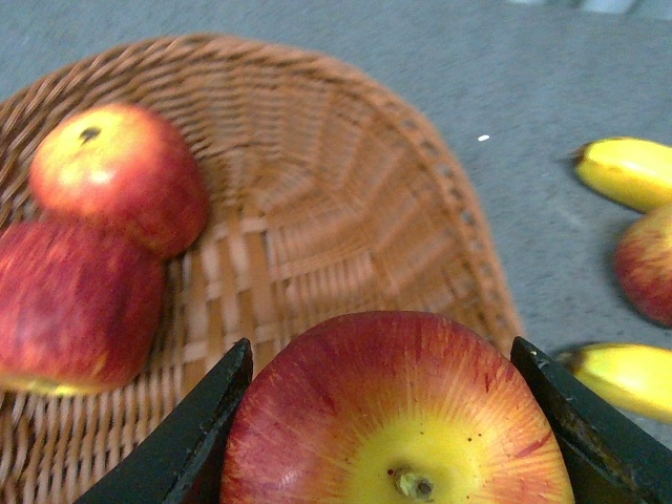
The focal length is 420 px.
Looking at the surface at (459, 91) and the surface at (655, 335), the one further back is the surface at (459, 91).
The surface at (573, 432) is at a depth of 7.3 cm.
The distance between the lens and the surface at (202, 53) is 22.1 cm.
The distance of the surface at (655, 335) from the surface at (459, 91) is about 21.3 cm.
